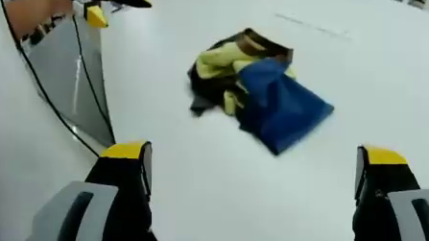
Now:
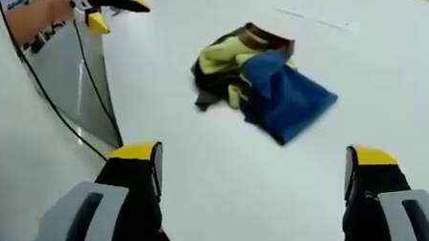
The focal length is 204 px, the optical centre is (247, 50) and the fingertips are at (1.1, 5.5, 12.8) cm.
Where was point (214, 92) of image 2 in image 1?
[209, 98]
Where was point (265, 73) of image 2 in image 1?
[262, 81]
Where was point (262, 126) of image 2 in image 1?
[257, 134]
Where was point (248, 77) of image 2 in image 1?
[244, 84]
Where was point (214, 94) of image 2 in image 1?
[209, 100]
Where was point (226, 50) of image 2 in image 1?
[224, 55]
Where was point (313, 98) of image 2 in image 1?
[309, 108]
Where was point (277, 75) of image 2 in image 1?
[274, 84]
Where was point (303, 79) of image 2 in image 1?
[301, 89]
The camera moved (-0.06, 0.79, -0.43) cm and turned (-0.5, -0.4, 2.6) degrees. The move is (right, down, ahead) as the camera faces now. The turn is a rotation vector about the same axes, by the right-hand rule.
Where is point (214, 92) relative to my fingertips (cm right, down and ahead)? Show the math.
Match in image 1: (209, 98)
Lens distortion: small
With the camera's turn undone = (209, 98) rotated by (0.5, 0.4, -2.6) degrees = (213, 98)
Shift in y = 98 − 92 = 6 px, too small to triangulate
Estimated depth ≈ 34.6 cm
Right of the camera ≈ -5.7 cm
Down from the camera ≈ 7.3 cm
Offset = (right, down, depth) − fingertips = (-5.7, 7.3, 34.6) − (1.1, 5.5, 12.8) = (-6.8, 1.8, 21.8) cm
If I closed now, would that point be between the fingertips? no
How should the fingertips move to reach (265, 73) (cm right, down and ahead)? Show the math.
Match in image 1: (262, 81)
Lens distortion: small
With the camera's turn undone = (262, 81) rotated by (0.5, 0.4, -2.6) degrees = (265, 78)
Shift in y = 78 − 73 = 5 px, too small to triangulate
Estimated depth ≈ 27.9 cm
Right of the camera = (x − centre x) × depth / focal length = (265 − 247) × 27.9 / 204 = 2.5 cm
Down from the camera = (y − centre y) × depth / focal length = (73 − 50) × 27.9 / 204 = 3.1 cm
Offset = (right, down, depth) − fingertips = (2.5, 3.1, 27.9) − (1.1, 5.5, 12.8) = (1.4, -2.4, 15.1) cm
If I closed now, would that point be between the fingertips? no
